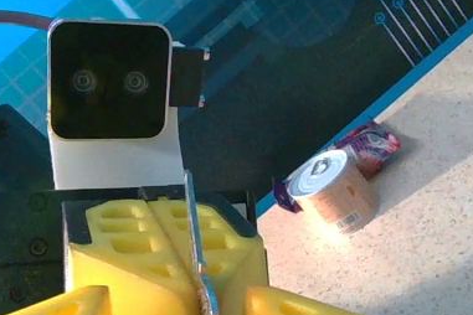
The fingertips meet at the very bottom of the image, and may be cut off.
| the thin metal key sideways correction (centimeters; use signs: + is right) | 0.6 |
